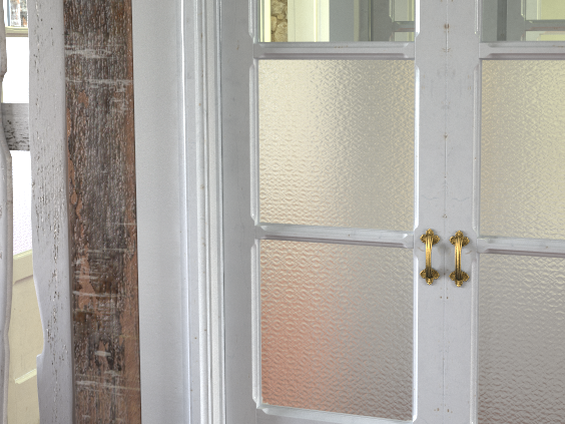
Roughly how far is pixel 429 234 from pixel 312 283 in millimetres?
305

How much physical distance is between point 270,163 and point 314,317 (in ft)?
1.19

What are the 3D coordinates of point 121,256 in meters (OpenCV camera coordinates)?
(-0.37, 0.10, 2.14)

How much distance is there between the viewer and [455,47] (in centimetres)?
181

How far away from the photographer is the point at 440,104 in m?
1.85

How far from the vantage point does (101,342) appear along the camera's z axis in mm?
2194

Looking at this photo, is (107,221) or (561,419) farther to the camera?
(107,221)

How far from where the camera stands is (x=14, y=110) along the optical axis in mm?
2246

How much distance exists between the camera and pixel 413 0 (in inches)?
72.6

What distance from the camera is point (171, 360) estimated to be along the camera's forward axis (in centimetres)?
213

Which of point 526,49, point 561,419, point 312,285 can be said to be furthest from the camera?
point 312,285

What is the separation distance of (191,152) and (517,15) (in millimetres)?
769

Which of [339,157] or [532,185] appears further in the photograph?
[339,157]

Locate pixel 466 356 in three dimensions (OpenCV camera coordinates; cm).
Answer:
(40, 31, 192)

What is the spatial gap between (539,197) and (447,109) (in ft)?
0.87

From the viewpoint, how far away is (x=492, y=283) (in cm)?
189

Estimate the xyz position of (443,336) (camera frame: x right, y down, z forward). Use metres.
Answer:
(0.35, 0.27, 1.93)

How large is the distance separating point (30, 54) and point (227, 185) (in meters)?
0.60

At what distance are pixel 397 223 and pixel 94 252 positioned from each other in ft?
2.40

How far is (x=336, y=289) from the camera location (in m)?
2.02

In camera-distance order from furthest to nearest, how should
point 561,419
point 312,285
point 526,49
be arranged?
point 312,285 → point 561,419 → point 526,49

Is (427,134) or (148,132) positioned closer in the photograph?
(427,134)

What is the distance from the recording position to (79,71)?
209cm
